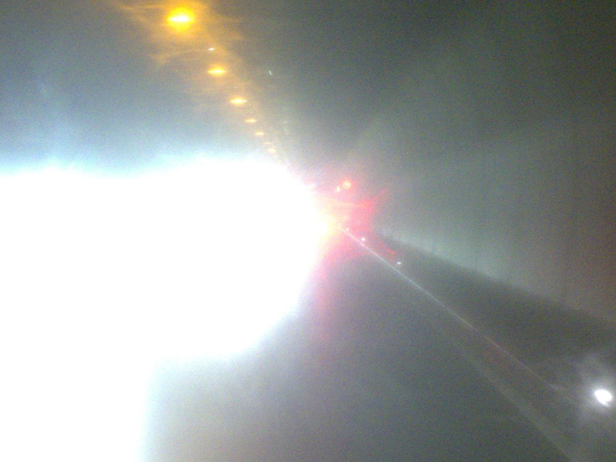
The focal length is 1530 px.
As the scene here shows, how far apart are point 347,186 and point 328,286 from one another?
2060 millimetres

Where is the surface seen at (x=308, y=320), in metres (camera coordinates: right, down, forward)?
(0.00, 1.81, 30.97)

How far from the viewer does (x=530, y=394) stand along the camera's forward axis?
465 inches

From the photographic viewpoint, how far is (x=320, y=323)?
30853 millimetres

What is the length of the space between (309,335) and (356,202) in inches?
112

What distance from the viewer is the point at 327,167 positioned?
3092 cm

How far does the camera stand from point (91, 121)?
182 ft

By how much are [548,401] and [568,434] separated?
1.53 m

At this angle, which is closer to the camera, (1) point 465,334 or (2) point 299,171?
(1) point 465,334

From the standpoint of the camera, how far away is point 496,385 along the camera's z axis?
12.6 m

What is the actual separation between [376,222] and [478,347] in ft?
49.4

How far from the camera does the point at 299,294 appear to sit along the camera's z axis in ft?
102

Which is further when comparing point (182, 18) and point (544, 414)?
point (182, 18)

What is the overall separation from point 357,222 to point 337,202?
0.56 meters

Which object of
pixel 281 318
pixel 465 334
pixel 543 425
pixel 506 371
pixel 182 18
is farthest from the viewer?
pixel 281 318

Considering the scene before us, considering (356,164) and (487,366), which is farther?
(356,164)

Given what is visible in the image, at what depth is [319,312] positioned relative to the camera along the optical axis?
3088 centimetres

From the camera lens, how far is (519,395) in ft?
40.1

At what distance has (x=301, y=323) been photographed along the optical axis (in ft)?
101

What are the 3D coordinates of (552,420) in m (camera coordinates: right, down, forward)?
(1.67, 1.29, 10.43)

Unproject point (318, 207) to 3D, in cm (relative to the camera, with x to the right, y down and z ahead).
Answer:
(22, -47, 3104)

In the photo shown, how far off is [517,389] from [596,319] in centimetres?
503

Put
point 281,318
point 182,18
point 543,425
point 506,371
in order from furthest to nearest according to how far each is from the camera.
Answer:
1. point 281,318
2. point 182,18
3. point 506,371
4. point 543,425
